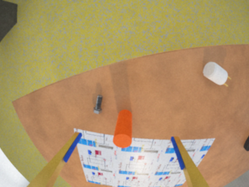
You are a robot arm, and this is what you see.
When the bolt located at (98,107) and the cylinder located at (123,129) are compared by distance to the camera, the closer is the cylinder.
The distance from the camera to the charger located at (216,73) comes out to 4.6 inches.
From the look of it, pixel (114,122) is 7.2 inches from the camera.
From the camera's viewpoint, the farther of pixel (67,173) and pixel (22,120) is pixel (67,173).
